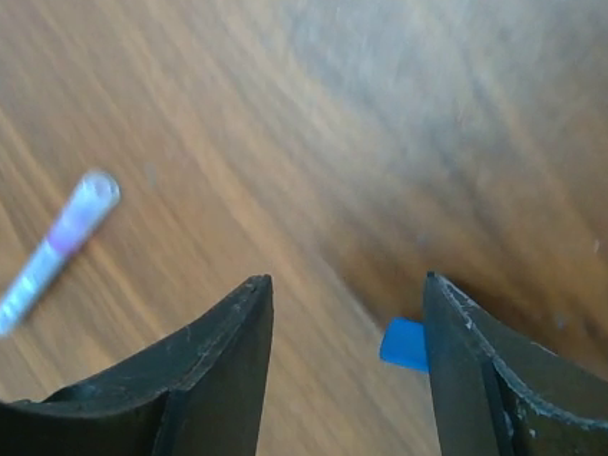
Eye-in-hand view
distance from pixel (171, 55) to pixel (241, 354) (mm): 114
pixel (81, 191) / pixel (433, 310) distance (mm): 144
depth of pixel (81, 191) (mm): 213
